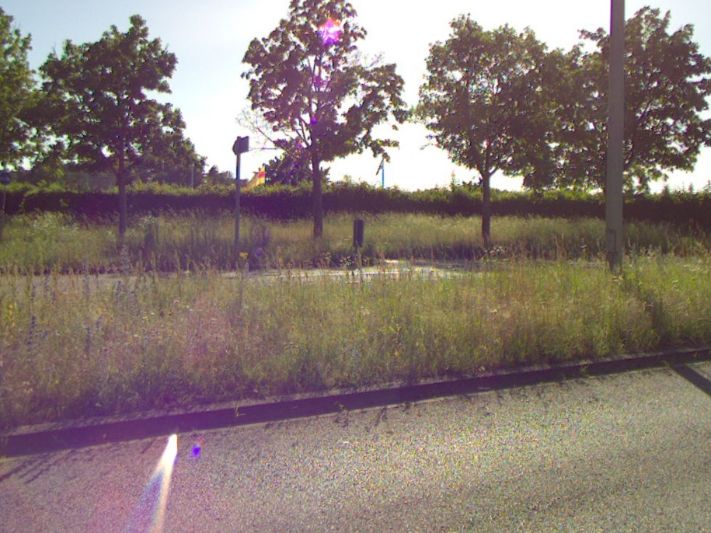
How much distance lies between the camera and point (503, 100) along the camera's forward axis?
34.5 metres

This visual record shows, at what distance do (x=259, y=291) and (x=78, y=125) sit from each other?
2439 cm

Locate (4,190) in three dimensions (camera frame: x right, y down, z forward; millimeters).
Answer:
(-20444, -4173, 42450)

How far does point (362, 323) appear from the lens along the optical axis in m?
7.37

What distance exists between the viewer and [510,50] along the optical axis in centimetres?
3874

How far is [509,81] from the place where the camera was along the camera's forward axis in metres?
34.9

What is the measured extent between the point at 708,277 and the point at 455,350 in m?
4.99

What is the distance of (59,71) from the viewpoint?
30.3 meters

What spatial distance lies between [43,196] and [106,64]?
30.2ft

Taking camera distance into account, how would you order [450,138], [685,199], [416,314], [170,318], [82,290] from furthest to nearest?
1. [685,199]
2. [450,138]
3. [416,314]
4. [82,290]
5. [170,318]

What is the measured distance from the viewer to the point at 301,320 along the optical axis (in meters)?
6.55

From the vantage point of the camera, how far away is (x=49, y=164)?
38.4m

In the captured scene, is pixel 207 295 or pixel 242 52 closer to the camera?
pixel 207 295

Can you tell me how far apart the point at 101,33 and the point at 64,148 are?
5.98 m

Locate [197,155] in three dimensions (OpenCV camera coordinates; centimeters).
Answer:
(-716, -484, 3381)

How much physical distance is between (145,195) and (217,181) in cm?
471

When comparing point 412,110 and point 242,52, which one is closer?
point 242,52

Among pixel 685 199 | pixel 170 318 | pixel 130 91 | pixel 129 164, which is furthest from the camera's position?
pixel 685 199

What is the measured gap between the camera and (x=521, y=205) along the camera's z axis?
52.0m

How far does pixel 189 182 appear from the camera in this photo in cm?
4243

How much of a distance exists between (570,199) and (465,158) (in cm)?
1554

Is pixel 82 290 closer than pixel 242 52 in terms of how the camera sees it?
Yes

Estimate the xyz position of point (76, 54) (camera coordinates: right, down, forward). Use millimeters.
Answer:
(-11976, -8704, 31265)
